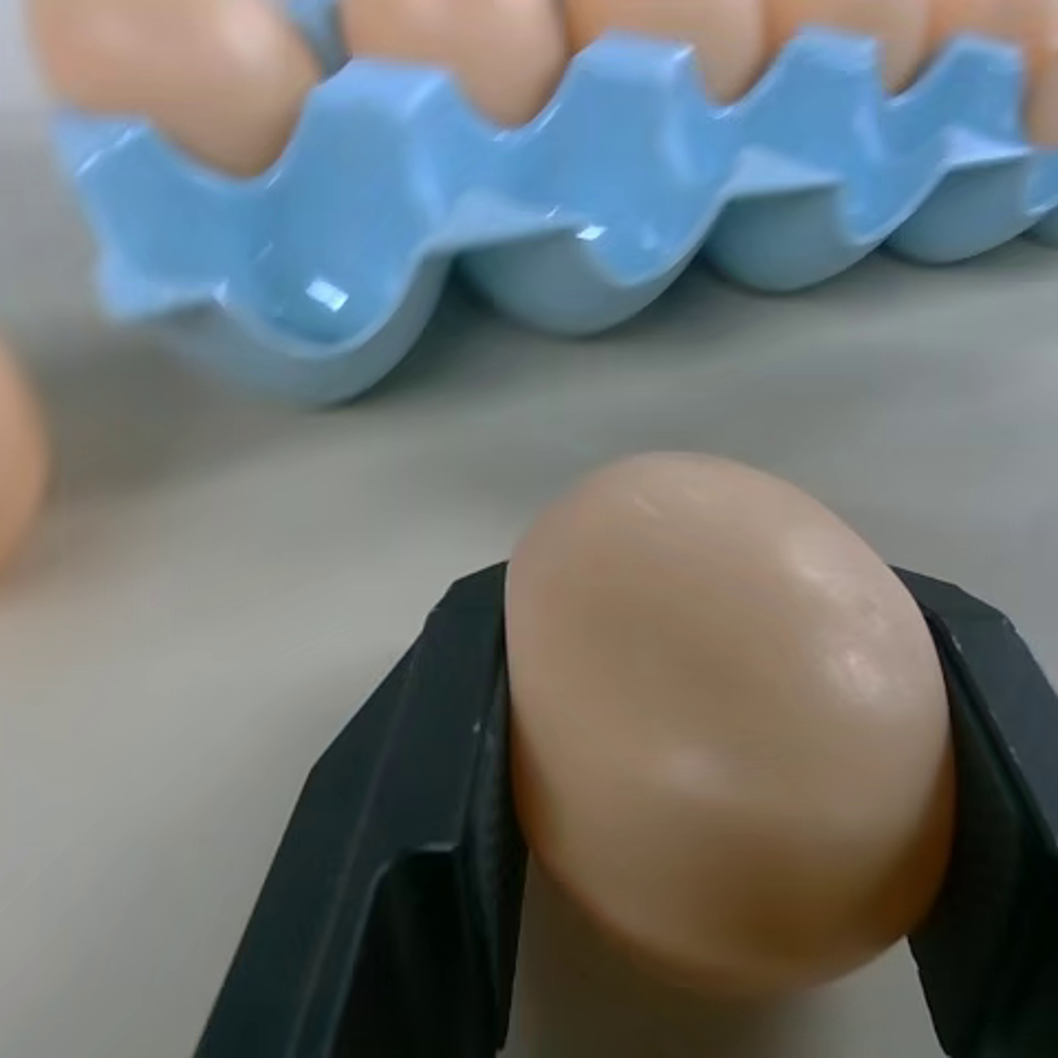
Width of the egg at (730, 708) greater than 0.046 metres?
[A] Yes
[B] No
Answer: [B] No
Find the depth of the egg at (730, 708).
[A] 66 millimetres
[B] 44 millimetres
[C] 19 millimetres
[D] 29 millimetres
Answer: [A] 66 millimetres
